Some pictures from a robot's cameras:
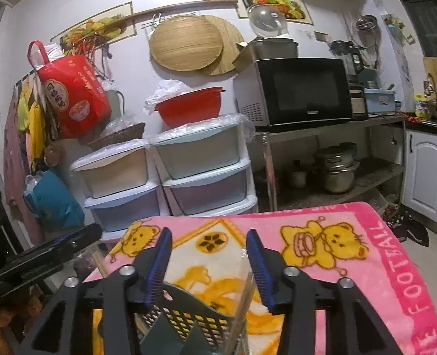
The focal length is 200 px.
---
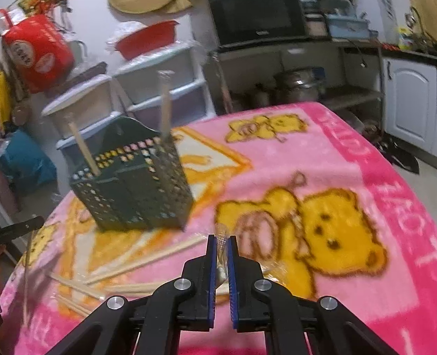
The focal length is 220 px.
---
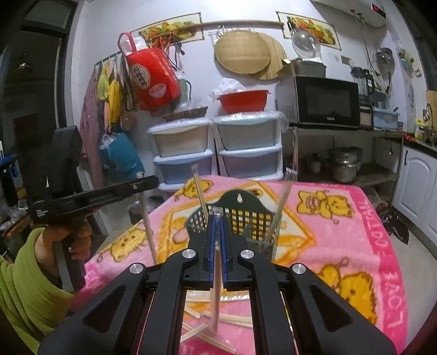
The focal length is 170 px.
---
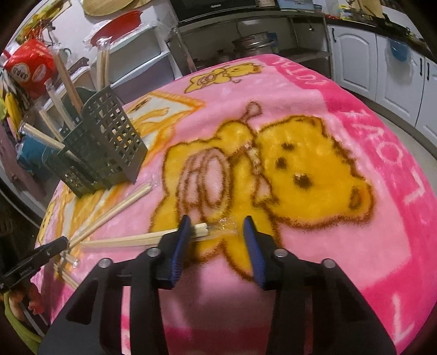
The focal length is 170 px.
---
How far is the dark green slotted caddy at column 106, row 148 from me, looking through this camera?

0.162 m.

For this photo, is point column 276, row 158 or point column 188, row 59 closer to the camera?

Point column 276, row 158.

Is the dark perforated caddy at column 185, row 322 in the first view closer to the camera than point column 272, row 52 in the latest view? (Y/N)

Y.

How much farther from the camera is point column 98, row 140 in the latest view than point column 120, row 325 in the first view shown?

0.106 m.

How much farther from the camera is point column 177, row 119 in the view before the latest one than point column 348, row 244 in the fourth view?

0.753 m.

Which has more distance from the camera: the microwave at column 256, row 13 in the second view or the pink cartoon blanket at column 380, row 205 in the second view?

The microwave.

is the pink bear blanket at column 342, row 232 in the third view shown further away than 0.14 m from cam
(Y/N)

Y.

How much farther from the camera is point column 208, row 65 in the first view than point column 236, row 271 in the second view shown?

0.802 m.

